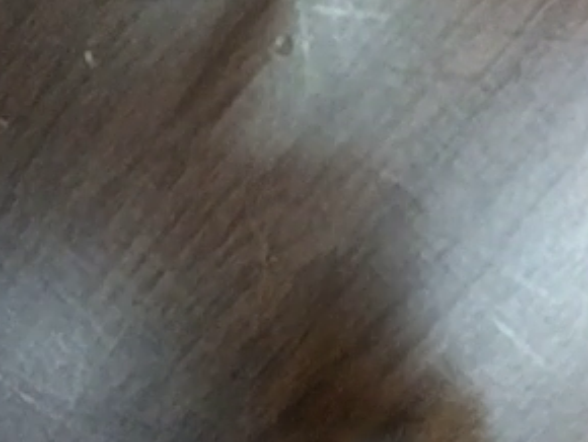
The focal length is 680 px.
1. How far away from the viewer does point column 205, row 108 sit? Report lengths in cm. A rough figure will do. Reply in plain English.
Looking through the camera, point column 205, row 108 is about 11 centimetres away.
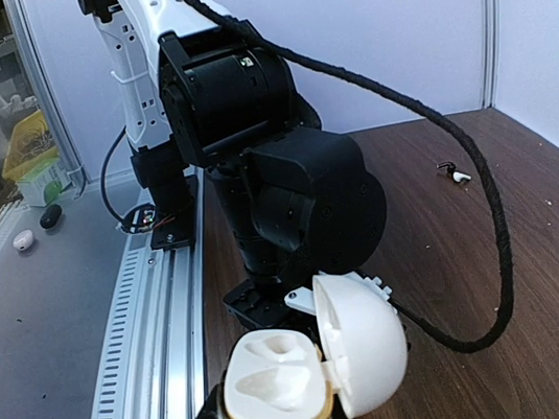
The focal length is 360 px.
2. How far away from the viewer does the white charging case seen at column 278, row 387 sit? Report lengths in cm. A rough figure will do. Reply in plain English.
Looking through the camera, the white charging case seen at column 278, row 387 is about 7 centimetres away.
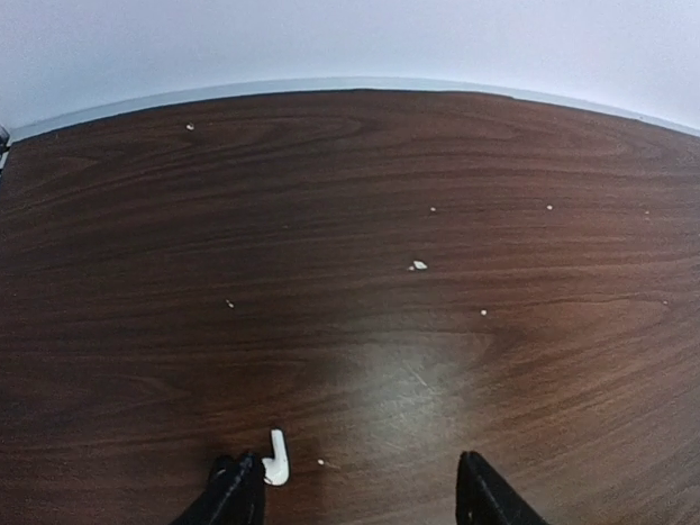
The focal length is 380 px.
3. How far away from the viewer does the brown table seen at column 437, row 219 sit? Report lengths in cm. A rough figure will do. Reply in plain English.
Looking through the camera, the brown table seen at column 437, row 219 is about 27 centimetres away.
